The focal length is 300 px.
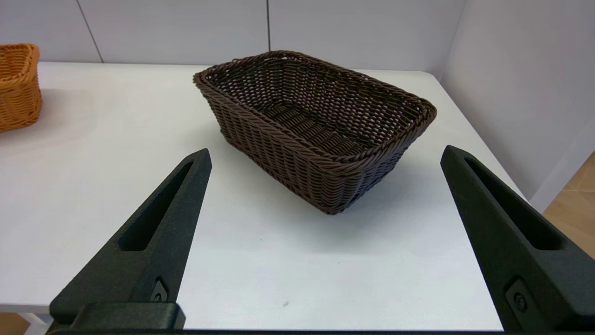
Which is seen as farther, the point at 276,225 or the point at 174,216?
the point at 276,225

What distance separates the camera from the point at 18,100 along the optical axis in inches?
18.41

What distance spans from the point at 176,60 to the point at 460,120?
0.627 metres

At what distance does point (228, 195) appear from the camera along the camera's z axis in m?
0.365

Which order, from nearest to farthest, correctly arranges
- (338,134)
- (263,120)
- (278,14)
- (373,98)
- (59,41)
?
(263,120) < (373,98) < (338,134) < (278,14) < (59,41)

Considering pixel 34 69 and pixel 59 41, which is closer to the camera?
pixel 34 69

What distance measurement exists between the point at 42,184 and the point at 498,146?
25.91 inches

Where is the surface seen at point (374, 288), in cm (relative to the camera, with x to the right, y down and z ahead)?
(6.8, 10.7, 26.9)

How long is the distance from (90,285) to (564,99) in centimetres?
48.3

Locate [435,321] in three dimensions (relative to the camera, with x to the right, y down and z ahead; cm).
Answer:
(11.3, 12.5, 24.6)

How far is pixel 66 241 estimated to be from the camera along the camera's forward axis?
312 millimetres

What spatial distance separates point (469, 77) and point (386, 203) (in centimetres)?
37.7

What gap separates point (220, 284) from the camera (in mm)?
273

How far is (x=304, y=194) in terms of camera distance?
13.65 inches

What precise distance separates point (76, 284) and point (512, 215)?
0.385 feet

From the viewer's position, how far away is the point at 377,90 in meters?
0.401

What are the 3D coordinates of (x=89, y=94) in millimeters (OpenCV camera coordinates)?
(-420, -151, 596)

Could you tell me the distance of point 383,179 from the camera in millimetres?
386

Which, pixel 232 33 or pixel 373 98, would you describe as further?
pixel 232 33

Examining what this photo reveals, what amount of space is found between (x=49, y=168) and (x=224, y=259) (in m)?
0.306

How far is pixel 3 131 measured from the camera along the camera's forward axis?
0.482 m

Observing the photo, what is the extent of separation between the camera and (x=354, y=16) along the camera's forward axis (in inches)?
24.43

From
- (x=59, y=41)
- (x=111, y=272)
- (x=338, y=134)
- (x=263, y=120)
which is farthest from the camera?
(x=59, y=41)
